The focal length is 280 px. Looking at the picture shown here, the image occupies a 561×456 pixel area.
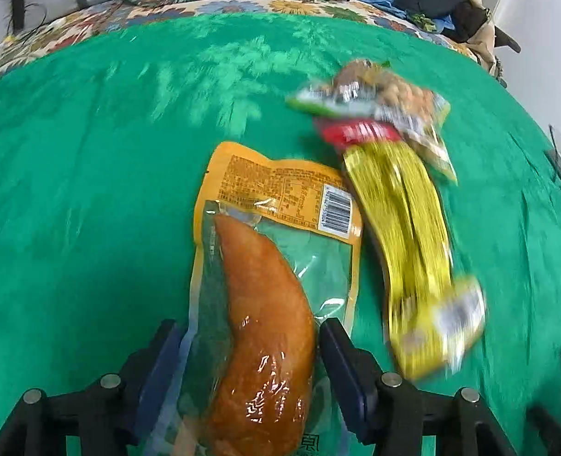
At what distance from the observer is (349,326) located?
0.420 feet

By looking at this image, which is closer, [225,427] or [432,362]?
[225,427]

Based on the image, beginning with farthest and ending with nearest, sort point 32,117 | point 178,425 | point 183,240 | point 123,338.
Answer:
point 32,117
point 183,240
point 123,338
point 178,425

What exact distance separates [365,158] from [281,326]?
0.369 ft

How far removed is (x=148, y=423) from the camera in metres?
0.060

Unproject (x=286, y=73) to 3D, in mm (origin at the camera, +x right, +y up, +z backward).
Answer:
(9, 144, -236)

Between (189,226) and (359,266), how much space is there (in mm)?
92

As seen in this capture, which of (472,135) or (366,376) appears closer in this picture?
(366,376)

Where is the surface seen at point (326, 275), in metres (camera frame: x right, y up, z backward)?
(0.023, -0.023, -0.137)

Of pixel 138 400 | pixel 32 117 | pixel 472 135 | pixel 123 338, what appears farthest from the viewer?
pixel 472 135

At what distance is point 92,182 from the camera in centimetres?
14.8

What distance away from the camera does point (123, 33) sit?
0.273 m

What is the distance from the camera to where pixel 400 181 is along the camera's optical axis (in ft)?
0.495

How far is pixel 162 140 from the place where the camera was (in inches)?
6.79

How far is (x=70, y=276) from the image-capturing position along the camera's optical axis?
0.118 metres

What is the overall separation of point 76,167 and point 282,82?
179 millimetres

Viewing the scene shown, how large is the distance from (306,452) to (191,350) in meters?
0.065

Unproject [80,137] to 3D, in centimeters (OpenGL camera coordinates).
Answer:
(-14.7, 7.3, -16.7)

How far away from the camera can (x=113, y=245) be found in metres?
0.130

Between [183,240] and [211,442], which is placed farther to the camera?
[183,240]

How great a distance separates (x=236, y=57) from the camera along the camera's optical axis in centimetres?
24.4

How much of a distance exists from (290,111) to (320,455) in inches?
8.49

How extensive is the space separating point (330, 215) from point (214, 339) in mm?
86
